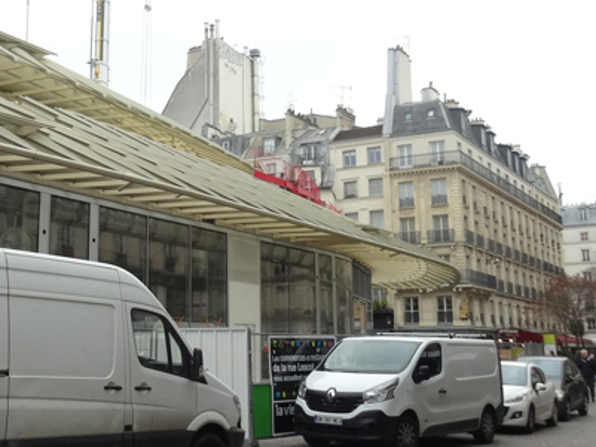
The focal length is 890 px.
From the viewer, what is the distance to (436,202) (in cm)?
6477

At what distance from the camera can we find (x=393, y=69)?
69.2 metres

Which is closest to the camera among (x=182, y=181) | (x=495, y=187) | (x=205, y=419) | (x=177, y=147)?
(x=205, y=419)

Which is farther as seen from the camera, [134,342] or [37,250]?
[37,250]

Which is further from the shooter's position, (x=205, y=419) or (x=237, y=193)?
(x=237, y=193)

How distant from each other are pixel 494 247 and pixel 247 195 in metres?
50.6

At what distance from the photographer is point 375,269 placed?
114 ft

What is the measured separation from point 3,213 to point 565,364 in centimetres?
1571

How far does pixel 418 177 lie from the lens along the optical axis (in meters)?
65.3

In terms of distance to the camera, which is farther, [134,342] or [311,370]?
[311,370]

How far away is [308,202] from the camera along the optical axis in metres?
30.2

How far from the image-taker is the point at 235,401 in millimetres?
11043

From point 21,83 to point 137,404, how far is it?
14601 mm

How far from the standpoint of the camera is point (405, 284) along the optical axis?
38147 mm

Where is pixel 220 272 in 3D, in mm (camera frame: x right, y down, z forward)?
(-1829, 1155, 21174)

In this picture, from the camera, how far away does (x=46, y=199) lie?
16026mm

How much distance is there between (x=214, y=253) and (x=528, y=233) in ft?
207

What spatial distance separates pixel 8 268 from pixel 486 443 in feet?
38.4

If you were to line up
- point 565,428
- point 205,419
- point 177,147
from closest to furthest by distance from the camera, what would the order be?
point 205,419, point 565,428, point 177,147

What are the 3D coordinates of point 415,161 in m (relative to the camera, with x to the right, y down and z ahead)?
(8.30, -4.52, 65.51)

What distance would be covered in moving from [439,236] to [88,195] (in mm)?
49292

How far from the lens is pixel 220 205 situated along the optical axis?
59.8 ft

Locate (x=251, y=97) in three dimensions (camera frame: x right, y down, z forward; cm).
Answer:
(-384, -1058, 7461)
